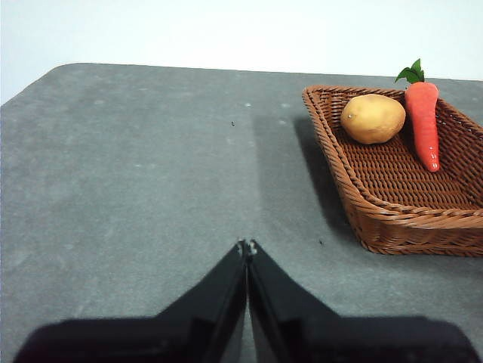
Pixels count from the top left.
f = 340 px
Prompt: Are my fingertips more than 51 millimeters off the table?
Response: yes

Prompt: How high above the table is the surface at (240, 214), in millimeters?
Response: ~0 millimeters

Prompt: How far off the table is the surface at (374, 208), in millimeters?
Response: ~61 millimeters

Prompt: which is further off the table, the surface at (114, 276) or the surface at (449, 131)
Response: the surface at (449, 131)

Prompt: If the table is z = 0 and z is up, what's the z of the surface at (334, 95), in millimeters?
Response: ~53 millimeters

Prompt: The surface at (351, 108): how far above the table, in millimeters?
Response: ~58 millimeters

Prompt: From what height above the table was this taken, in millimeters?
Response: ~208 millimeters

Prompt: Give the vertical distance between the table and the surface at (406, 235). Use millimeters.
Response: ~32 millimeters

